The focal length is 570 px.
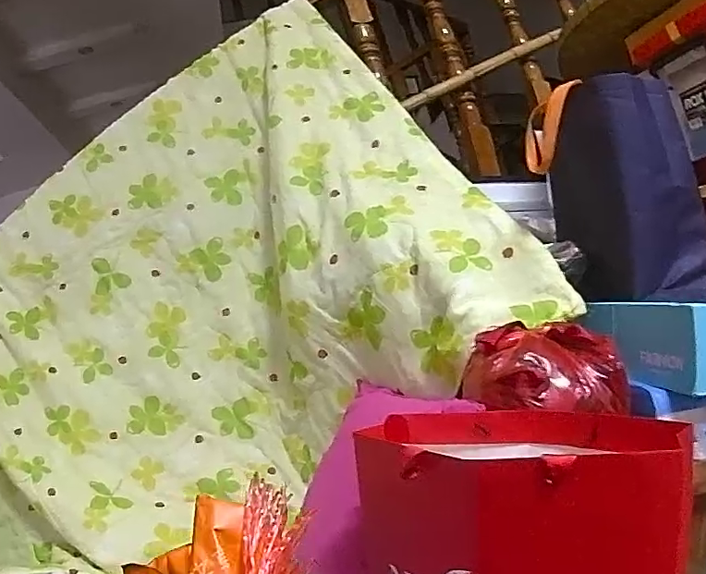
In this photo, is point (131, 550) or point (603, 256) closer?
point (603, 256)

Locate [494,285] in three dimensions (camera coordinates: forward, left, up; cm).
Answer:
(85.0, -21.6, 1.1)

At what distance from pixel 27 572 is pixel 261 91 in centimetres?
124.0

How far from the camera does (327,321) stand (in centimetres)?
104.7

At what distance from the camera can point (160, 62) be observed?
11.818ft

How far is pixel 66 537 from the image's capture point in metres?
0.998

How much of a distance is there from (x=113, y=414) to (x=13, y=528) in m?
0.393

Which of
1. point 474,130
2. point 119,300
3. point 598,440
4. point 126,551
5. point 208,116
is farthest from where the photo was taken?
point 474,130

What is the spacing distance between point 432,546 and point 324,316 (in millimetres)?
615

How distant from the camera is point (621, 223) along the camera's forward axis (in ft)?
2.520

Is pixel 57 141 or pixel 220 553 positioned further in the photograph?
pixel 57 141

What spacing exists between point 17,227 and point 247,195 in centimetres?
59.4

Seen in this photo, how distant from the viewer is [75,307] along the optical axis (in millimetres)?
1236

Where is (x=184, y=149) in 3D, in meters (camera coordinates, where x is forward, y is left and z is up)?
(1.356, 0.399, 0.359)

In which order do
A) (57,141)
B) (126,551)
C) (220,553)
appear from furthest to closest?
(57,141) > (126,551) > (220,553)

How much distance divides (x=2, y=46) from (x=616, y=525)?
3551mm

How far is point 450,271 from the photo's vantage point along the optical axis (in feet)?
2.882

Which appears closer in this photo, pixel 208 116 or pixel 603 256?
pixel 603 256

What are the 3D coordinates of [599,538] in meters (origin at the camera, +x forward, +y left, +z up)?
(0.389, -0.205, -0.180)

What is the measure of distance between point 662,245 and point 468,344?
338mm

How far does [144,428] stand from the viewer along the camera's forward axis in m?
1.188

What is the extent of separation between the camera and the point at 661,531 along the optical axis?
37.0cm

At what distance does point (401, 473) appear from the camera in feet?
1.563
